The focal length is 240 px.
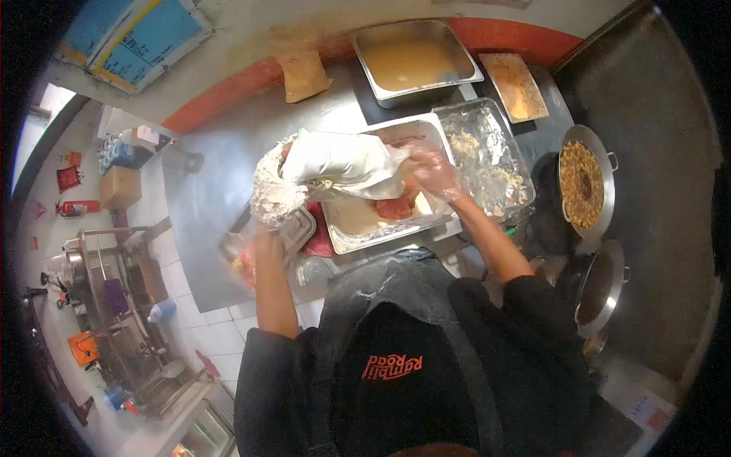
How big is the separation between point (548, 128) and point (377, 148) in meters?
1.104

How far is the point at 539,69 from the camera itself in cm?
81.2

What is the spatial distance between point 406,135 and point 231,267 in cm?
63.9

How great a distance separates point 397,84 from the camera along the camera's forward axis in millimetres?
625

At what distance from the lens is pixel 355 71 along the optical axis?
2.070ft

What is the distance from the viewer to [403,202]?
607 mm

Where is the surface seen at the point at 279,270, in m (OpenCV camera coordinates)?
(-0.156, 0.082, 0.372)

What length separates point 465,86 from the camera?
649mm

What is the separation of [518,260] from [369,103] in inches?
23.17

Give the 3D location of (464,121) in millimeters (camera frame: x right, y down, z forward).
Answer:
(297, -324, 664)

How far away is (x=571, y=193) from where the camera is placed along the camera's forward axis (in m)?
0.691

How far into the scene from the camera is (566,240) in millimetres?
866

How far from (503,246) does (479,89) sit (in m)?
0.772

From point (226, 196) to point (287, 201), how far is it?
48.7 centimetres

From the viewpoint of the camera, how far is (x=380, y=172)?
1.285 feet

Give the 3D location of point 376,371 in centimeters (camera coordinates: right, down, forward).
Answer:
(0.5, 15.3, 20.7)

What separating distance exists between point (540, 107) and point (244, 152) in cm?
122.8

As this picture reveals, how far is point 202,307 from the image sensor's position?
639 millimetres
